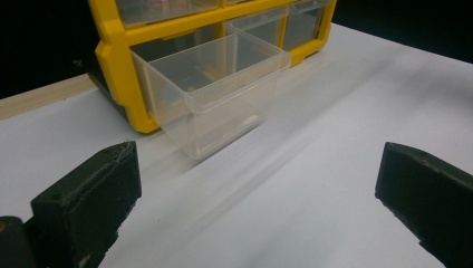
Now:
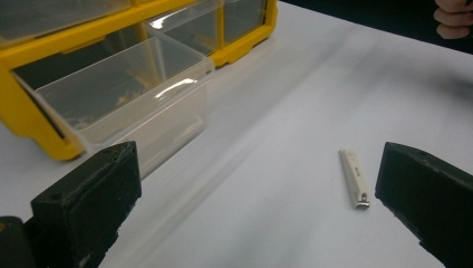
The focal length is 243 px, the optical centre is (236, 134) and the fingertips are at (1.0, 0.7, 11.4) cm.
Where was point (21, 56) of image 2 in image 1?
[137, 37]
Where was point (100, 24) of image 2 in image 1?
[194, 18]
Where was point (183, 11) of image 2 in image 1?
[256, 16]
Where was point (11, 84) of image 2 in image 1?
[128, 58]
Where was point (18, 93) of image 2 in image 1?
[129, 66]
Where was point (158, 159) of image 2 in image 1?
[223, 142]
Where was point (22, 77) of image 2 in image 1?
[136, 53]
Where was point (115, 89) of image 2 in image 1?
[185, 80]
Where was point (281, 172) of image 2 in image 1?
[333, 167]
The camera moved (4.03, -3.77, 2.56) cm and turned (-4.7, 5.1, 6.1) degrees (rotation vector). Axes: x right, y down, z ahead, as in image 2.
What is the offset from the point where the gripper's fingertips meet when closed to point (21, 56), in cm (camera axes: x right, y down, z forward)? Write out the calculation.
Match in image 1: (137, 37)
Lens distortion: small
Without the rotation = (137, 37) rotated by (4.7, -5.1, -6.1) degrees = (95, 21)
Parallax in x = 95 - 21 = 74 px
Pixels from centre = 95 - 236 = -141 px
Depth = (focal length * move right - pixels from centre * move ahead) / parallax = (243 * 4.03 - (-141) * 2.56) / 74 = (979.29 - (-360.96)) / 74 = 1340.25 / 74 = 18.1 cm
Right of the camera ≈ -16.2 cm
Down from the camera ≈ -5.9 cm
Offset = (right, down, depth) - fingertips = (-16.2, -5.9, 18.1) - (1.0, 0.7, 11.4) = (-17.2, -6.6, 6.7) cm
If I closed now, would that point be between the fingertips? no
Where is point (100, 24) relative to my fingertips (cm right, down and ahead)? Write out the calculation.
Match in image 1: (194, 18)
Lens distortion: small
Without the rotation = (194, 18) rotated by (4.7, -5.1, -6.1) degrees = (155, -4)
Parallax in x = 155 - 100 = 55 px
Pixels from centre = 155 - 236 = -81 px
Depth = (focal length * move right - pixels from centre * move ahead) / parallax = (243 * 4.03 - (-81) * 2.56) / 55 = (979.29 - (-207.36)) / 55 = 1186.65 / 55 = 21.6 cm
Right of the camera ≈ -12.2 cm
Down from the camera ≈ -9.9 cm
Offset = (right, down, depth) - fingertips = (-12.2, -9.9, 21.6) - (1.0, 0.7, 11.4) = (-13.2, -10.6, 10.2) cm
If I closed now, would that point be between the fingertips? no
